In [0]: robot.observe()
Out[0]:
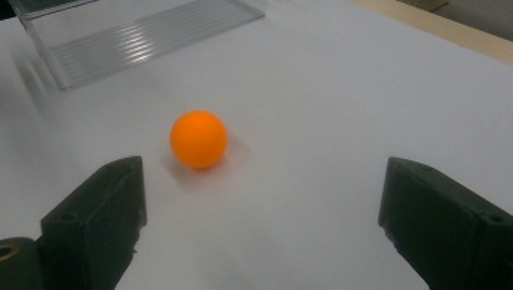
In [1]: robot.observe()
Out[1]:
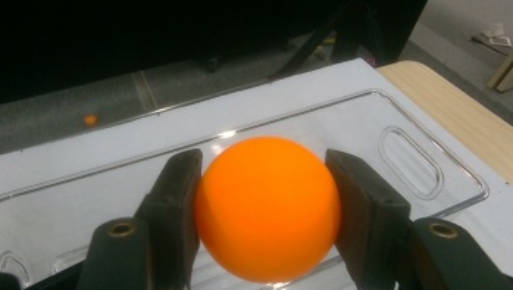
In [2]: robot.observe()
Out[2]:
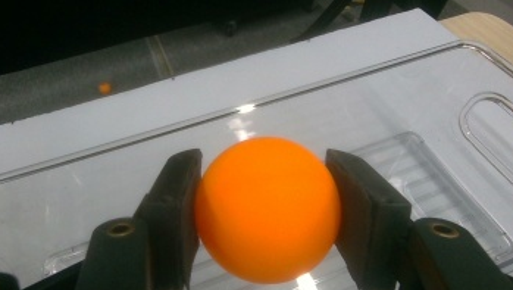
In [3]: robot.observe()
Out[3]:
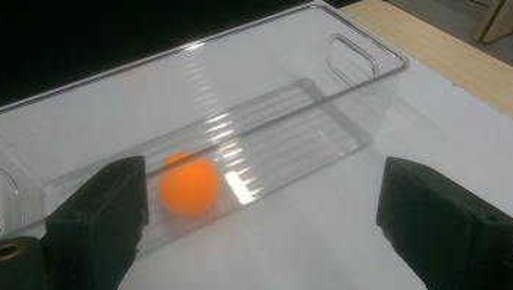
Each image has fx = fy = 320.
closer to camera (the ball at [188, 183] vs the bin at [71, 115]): the ball
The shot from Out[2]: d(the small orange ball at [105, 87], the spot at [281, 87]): 109 cm
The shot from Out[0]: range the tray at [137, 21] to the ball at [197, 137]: 17 cm
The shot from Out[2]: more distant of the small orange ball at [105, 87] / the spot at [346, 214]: the small orange ball at [105, 87]
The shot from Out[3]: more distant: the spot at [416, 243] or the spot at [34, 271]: the spot at [416, 243]
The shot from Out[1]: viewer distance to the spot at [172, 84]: 137 cm
